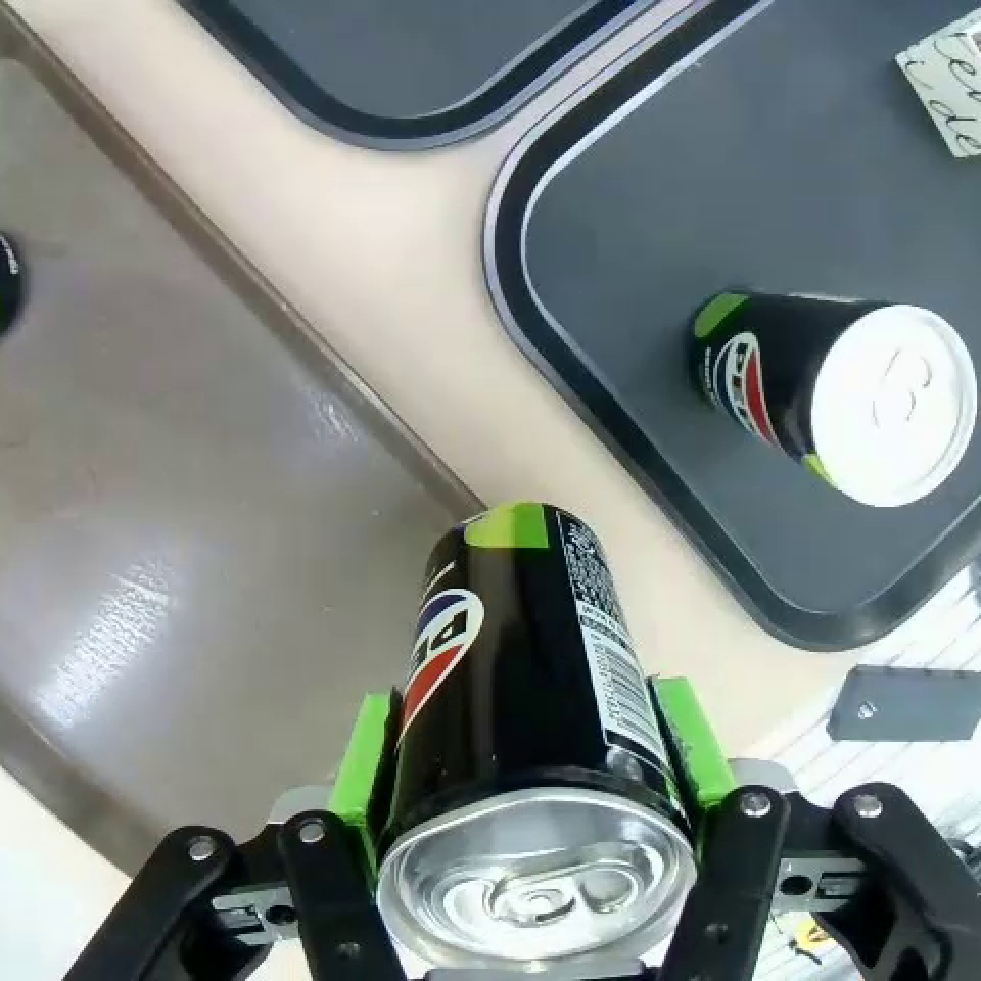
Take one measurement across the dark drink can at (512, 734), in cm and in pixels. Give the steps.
Real size ≈ 4.2 cm
Edges: (399, 734), (661, 734)
Apparent size = 661 − 399 = 262 px
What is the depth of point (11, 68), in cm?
21.4
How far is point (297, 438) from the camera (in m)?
0.28
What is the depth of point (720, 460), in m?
0.29
